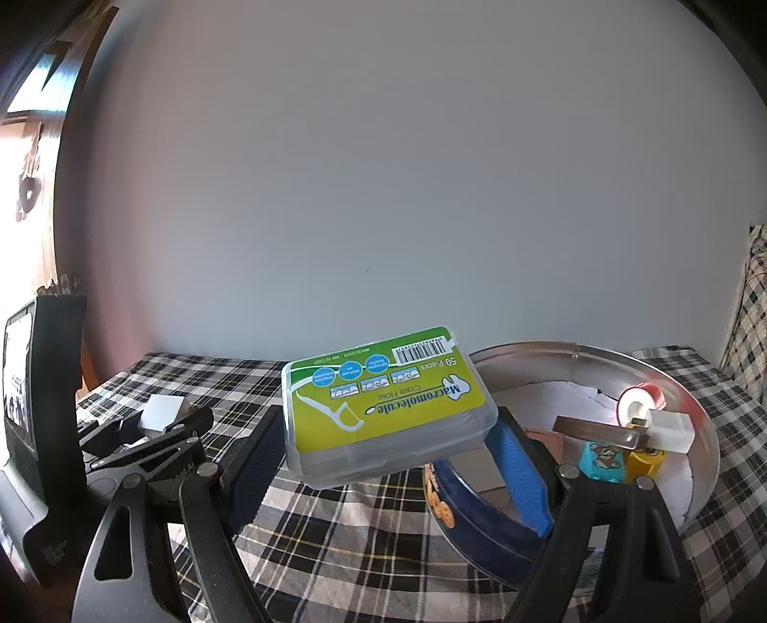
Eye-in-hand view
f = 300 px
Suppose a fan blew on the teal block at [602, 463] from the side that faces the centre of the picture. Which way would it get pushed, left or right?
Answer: right
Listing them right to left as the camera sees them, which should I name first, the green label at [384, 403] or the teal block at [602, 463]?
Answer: the teal block
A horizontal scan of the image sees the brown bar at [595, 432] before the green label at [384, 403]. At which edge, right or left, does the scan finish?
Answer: left
